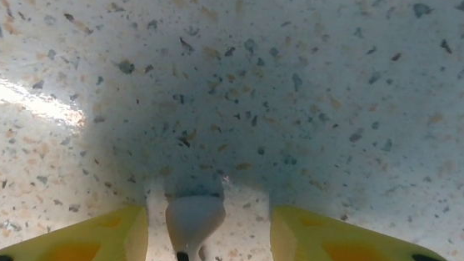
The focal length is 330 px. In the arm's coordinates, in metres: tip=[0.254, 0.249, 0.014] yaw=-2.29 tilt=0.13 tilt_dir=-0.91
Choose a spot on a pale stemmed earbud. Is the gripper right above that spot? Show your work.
Pale stemmed earbud: at (192, 220)
Where the gripper would land: (208, 221)
Gap right in the image ≈ -0.005 m
Gap up in the image ≈ 0.005 m
Image right, in the arm's axes = (cos(yaw), sin(yaw)) = (cos(-2.29), sin(-2.29)) = (-0.659, -0.752)
Image up, in the arm's axes = (-sin(yaw), cos(yaw)) = (0.752, -0.659)
Move = gap right · image right + gap up · image up = -0.005 · (-0.659, -0.752) + 0.005 · (0.752, -0.659) = (0.007, 0.000) m
Goal = tip + move = (0.254, 0.249) + (0.007, 0.000) = (0.261, 0.249) m
Distance to move = √(0.007² + 0.000²) = 0.007 m
Lined up (within 0.02 m)? 0.007 < 0.02, so yes
